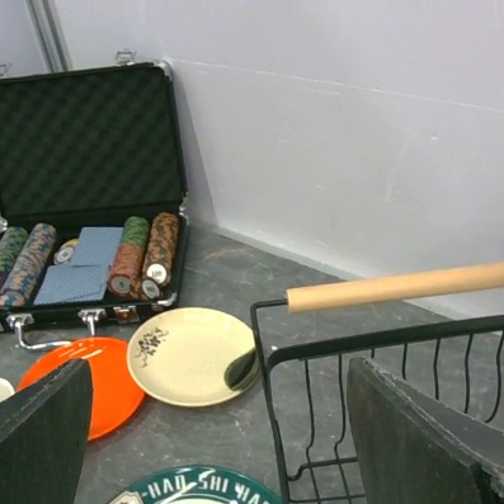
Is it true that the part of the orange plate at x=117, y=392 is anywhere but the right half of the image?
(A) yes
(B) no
A
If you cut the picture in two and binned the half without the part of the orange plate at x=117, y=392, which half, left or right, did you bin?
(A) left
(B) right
B
